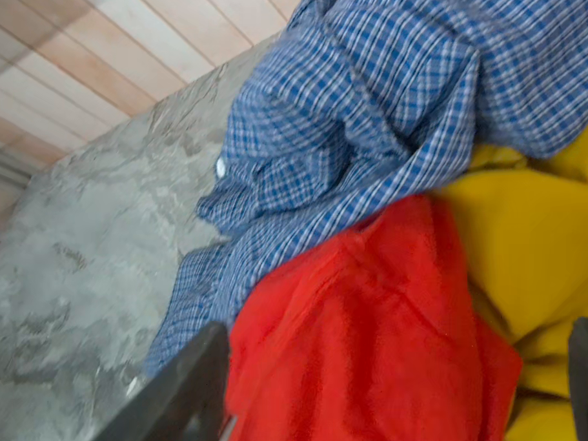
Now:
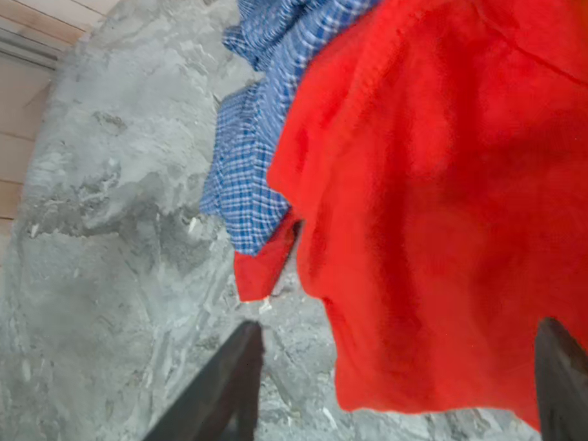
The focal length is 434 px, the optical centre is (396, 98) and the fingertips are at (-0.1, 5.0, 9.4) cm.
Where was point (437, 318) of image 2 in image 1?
out of view
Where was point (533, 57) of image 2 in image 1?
[416, 311]
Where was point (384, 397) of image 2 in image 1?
out of view
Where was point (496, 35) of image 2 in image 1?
[392, 291]
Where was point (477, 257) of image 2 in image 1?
out of view
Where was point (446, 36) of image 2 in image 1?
[352, 295]
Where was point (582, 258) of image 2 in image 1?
out of view
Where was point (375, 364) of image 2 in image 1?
out of view
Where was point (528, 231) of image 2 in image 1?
out of view
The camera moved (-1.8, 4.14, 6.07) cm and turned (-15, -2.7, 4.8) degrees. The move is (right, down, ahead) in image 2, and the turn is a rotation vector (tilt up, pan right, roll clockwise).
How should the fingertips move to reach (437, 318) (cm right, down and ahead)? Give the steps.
Same point in image 1: out of view, so can't triangulate
Estimated depth ≈ 13.8 cm
Right of the camera ≈ 1.3 cm
Down from the camera ≈ 6.6 cm
Offset = (right, down, depth) - fingertips = (1.3, 6.6, 13.8) - (-0.1, 5.0, 9.4) = (1.4, 1.6, 4.4) cm
If I closed now, would that point be between the fingertips? no
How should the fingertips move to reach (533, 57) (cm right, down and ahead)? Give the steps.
Same point in image 1: (416, 311)
Lens distortion: small, but non-square pixels can throw off triangulation
Estimated depth ≈ 12.3 cm
Right of the camera = (x - centre x) × depth / focal length = (533 - 396) × 12.3 / 434 = 3.9 cm
Down from the camera = (y - centre y) × depth / focal length = (57 - 98) × 12.3 / 434 = -1.2 cm
Offset = (right, down, depth) - fingertips = (3.9, -1.2, 12.3) - (-0.1, 5.0, 9.4) = (4.0, -6.2, 2.9) cm
If I closed now, would that point be between the fingertips? no
